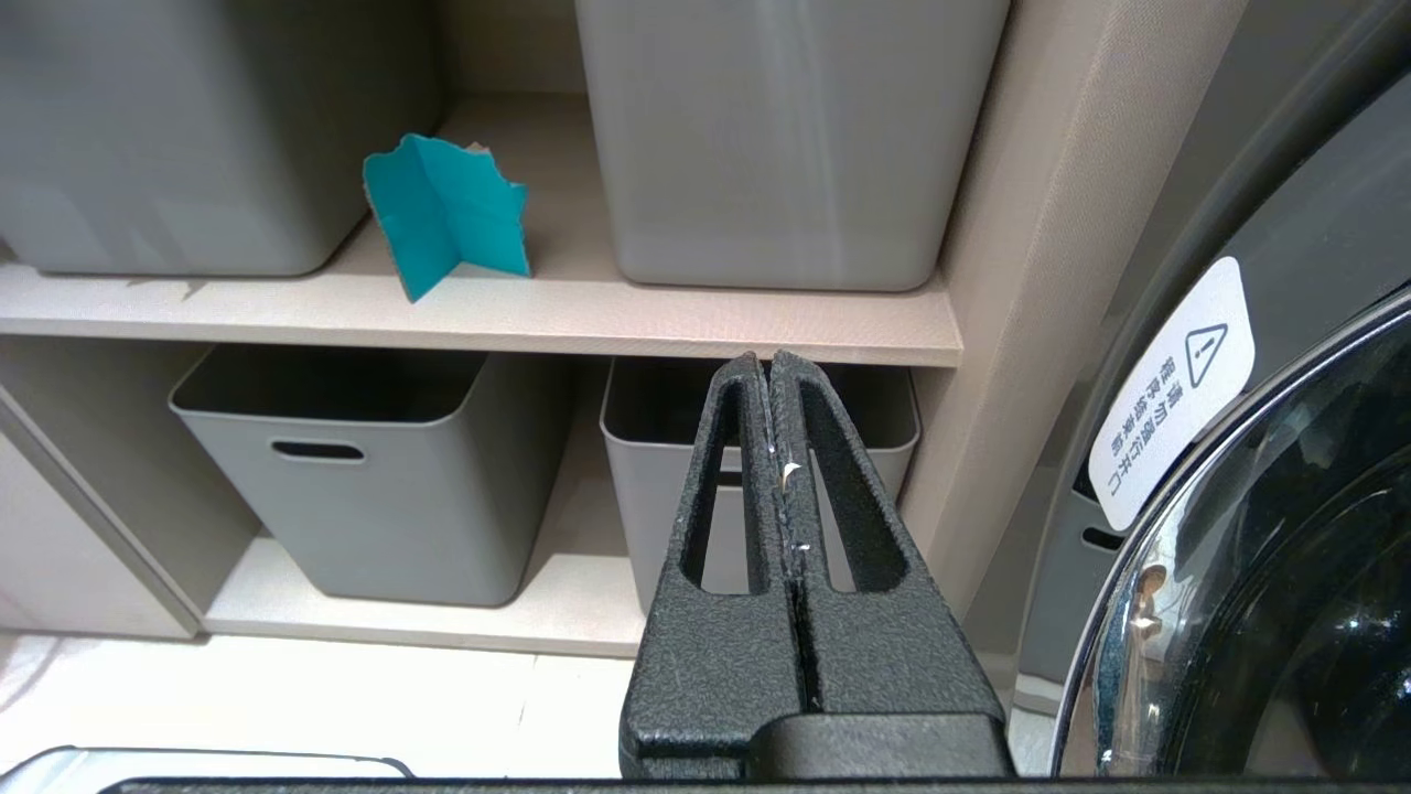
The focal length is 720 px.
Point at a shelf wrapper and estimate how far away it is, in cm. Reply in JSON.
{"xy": [447, 216], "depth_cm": 52.6}
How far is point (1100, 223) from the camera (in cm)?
35.0
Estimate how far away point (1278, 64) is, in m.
0.21
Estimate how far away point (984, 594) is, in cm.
56.1
